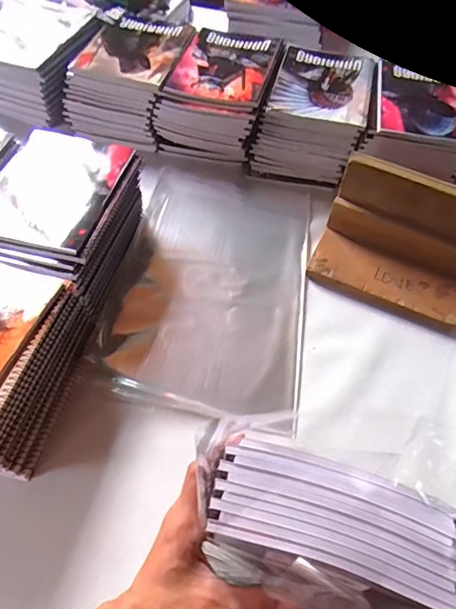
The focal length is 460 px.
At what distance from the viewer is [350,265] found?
64.1 cm

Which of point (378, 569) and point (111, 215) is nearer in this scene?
point (378, 569)

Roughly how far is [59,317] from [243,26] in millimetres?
784

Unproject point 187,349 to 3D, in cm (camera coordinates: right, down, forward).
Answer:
(-5.0, 5.5, 57.0)

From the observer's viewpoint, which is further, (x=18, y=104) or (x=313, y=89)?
(x=18, y=104)

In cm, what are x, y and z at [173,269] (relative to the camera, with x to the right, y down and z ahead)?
(-7.6, -4.8, 64.6)

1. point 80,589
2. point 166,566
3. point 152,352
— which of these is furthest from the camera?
point 152,352

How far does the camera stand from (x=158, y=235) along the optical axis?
68.4 cm

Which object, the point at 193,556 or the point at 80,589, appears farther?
the point at 80,589

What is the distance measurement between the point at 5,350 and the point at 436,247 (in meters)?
0.533

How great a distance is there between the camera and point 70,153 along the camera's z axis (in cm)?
71.4

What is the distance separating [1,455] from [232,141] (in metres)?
0.537

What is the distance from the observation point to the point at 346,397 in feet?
1.803

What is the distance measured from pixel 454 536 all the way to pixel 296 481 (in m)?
0.098

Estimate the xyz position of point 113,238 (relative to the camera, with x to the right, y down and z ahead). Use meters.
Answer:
(-0.149, -0.085, 0.601)

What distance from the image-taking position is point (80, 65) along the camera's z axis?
0.732 m

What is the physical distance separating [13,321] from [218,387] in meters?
0.233

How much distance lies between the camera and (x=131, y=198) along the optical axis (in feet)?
2.045

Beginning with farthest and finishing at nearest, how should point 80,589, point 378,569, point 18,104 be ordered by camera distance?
point 18,104 → point 80,589 → point 378,569

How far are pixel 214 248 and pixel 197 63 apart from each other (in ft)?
1.018

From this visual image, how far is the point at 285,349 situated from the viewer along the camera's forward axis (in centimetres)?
57.8

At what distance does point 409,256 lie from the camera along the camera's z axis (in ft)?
2.094

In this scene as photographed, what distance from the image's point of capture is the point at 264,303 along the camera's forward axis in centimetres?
61.6
